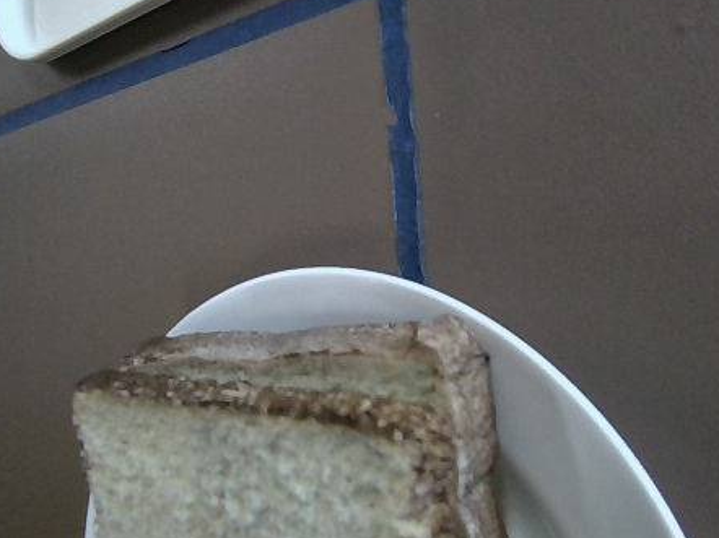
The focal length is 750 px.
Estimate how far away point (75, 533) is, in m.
0.315
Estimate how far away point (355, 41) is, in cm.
24.0
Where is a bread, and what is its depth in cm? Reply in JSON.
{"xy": [379, 407], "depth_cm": 14.5}
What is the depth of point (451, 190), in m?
0.218
